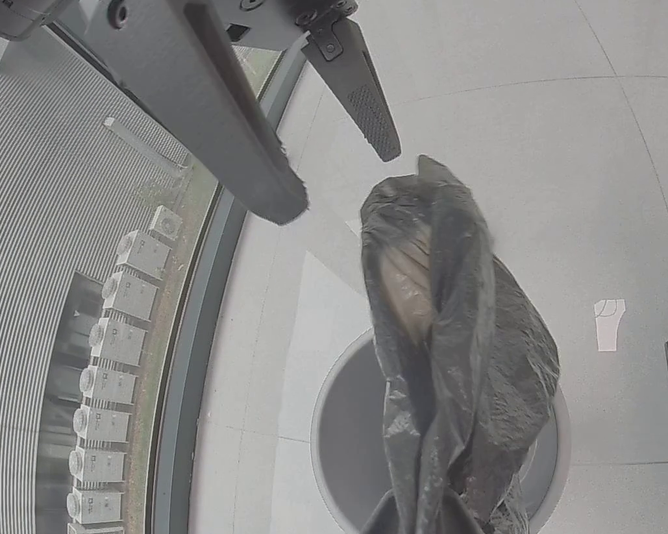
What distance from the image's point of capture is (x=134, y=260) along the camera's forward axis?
28.00 inches

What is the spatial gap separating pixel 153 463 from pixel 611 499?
2.813ft

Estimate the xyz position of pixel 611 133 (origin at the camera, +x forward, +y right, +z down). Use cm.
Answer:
(49.2, 50.9, -28.2)

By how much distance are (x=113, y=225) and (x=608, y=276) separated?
3.027 ft

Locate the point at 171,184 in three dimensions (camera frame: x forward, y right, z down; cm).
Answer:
(80.8, -39.7, -20.4)

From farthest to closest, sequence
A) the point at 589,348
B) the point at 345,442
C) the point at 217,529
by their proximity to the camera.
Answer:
1. the point at 217,529
2. the point at 589,348
3. the point at 345,442

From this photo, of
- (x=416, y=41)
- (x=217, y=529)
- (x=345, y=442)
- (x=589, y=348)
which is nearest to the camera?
(x=345, y=442)

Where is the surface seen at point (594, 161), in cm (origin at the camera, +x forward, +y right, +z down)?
(48.7, 45.4, -21.0)

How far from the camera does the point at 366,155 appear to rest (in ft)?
2.521

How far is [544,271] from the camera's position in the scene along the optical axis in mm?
456

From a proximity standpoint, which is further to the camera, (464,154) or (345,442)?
(464,154)

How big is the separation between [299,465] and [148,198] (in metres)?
0.655

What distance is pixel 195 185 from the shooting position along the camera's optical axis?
2.848ft

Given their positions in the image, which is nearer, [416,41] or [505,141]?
[505,141]

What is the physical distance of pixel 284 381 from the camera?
614 millimetres

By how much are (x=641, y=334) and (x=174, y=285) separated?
92.2 centimetres

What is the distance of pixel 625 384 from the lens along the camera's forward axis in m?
0.325

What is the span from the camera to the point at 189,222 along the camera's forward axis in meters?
0.843

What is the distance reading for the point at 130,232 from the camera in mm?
710

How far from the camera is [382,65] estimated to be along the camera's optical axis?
3.037ft

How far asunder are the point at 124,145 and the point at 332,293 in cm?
57.8

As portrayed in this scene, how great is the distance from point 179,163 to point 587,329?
3.082ft

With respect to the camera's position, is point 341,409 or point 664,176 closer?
point 341,409
